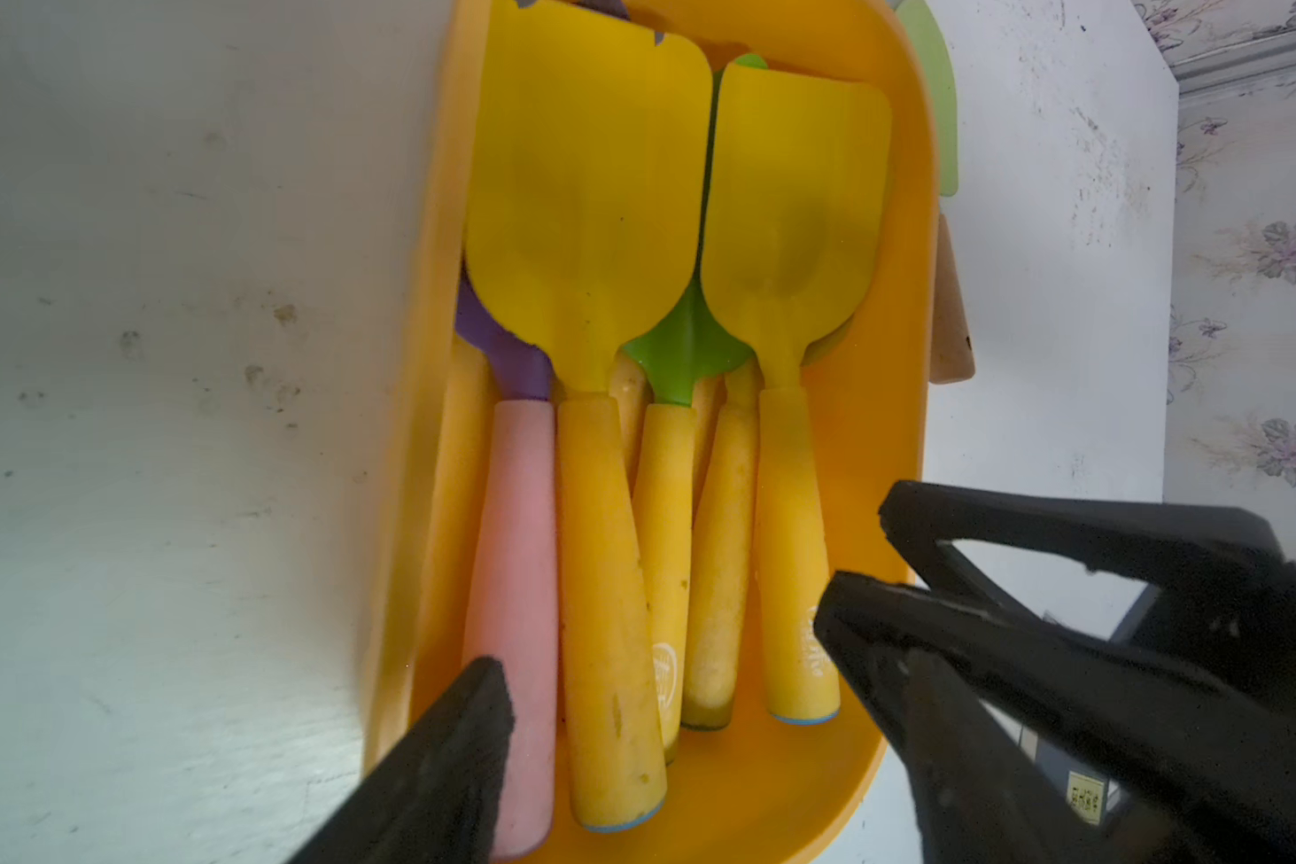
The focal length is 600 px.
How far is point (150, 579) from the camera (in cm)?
12.8
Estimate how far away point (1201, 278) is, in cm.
74.1
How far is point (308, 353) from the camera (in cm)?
14.7
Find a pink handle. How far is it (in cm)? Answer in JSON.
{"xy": [516, 562], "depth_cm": 15.7}
